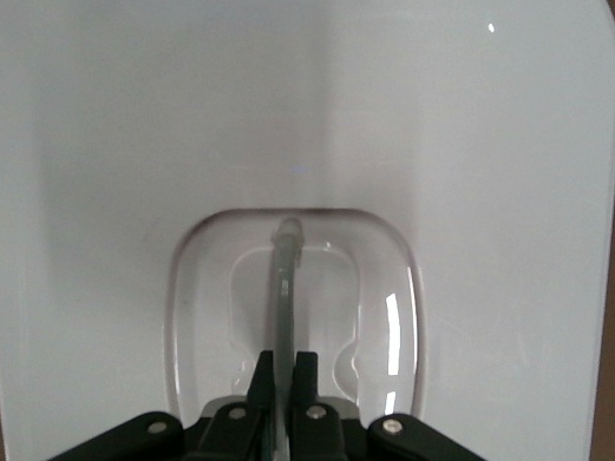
(1) which one closer to camera, the point located at x=286, y=277 or the spot at x=275, y=433?
Solution: The spot at x=275, y=433.
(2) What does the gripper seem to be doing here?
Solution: It seems to be gripping or reaching for the pale bar on the clear piece.
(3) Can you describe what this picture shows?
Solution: A black gripper is at the bottom of the view, in front of a pale bar over a clear, rounded-rectangular piece with a raised rim, all against a glossy white surface.
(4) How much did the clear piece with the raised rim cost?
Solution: The photo doesn't show its price, so I can't tell.
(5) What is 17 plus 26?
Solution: It's 43.
